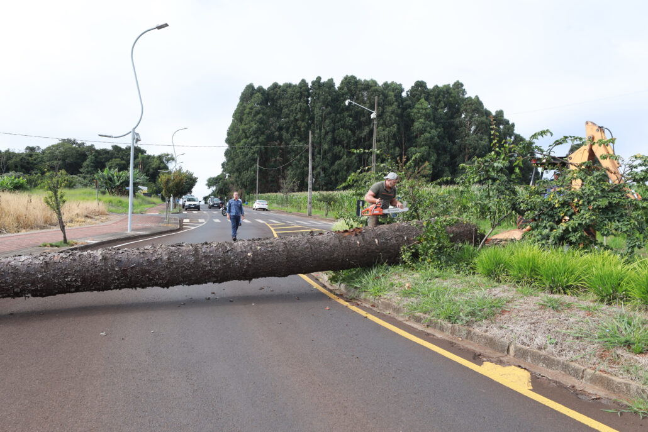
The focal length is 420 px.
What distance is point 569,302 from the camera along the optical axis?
14.8 ft

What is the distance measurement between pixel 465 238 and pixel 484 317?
3019 millimetres

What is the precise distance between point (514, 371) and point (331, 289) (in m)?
3.74

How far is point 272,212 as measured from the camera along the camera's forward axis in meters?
46.5

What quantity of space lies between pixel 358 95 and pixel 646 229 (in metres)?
59.0

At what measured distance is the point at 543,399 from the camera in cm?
306

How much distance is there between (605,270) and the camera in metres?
4.72

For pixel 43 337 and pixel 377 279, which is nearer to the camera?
pixel 43 337

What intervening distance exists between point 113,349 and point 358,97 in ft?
202

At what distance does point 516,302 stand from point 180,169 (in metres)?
31.7

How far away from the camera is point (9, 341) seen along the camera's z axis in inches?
167

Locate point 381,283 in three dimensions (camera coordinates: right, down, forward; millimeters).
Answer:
(837, 988, 6117)

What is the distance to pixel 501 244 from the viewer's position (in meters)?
7.25

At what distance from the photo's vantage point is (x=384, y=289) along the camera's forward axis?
235 inches

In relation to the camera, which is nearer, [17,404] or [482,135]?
[17,404]

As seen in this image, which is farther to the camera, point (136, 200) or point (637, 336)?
point (136, 200)

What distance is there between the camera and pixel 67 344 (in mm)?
4160

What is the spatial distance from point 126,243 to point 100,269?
8827mm

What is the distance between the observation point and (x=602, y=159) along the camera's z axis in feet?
23.7

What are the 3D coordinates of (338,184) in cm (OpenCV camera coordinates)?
(187, -415, 5556)

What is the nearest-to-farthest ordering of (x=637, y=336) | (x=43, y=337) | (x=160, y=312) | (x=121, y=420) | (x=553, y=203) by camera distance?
(x=121, y=420)
(x=637, y=336)
(x=43, y=337)
(x=160, y=312)
(x=553, y=203)

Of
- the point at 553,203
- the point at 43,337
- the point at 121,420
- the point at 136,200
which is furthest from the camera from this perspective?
the point at 136,200

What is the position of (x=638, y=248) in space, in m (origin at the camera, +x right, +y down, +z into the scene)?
(4.46, 0.46, 5.97)
